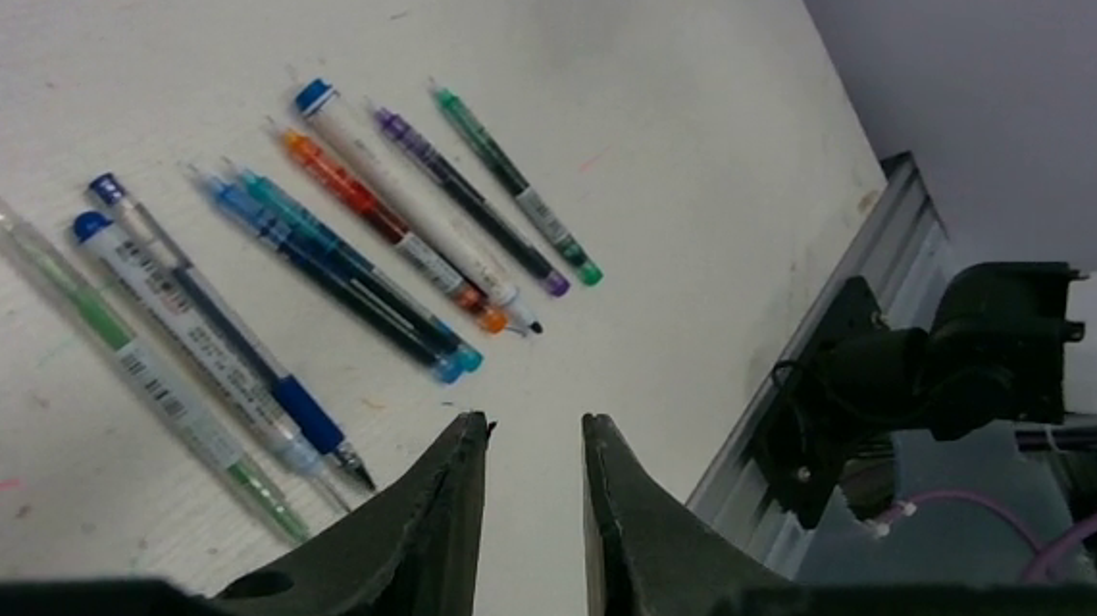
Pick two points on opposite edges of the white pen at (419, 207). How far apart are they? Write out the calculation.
Physical span ≈ 13.7 cm
Endpoints: (304, 87), (539, 332)
Span in the image = √((539 − 304)² + (332 − 87)²) = 339 px
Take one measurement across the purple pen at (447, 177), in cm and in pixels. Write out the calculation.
Physical span ≈ 11.6 cm
Endpoints: (374, 108), (567, 292)
Span in the image = √((567 − 374)² + (292 − 108)²) = 267 px
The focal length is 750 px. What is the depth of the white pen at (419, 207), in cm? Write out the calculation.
Depth = focal length × physical span / span in the image = 750 × 13.7 / 339 = 30.3 cm
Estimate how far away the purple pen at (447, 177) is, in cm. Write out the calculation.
Depth = focal length × physical span / span in the image = 750 × 11.6 / 267 = 32.6 cm
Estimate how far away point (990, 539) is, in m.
0.64
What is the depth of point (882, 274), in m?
0.60
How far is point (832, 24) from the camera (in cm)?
65.9
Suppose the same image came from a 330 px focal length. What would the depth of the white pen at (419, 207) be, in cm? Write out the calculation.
Depth = focal length × physical span / span in the image = 330 × 13.7 / 339 = 13.3 cm
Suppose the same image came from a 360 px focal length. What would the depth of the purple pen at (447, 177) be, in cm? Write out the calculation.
Depth = focal length × physical span / span in the image = 360 × 11.6 / 267 = 15.6 cm
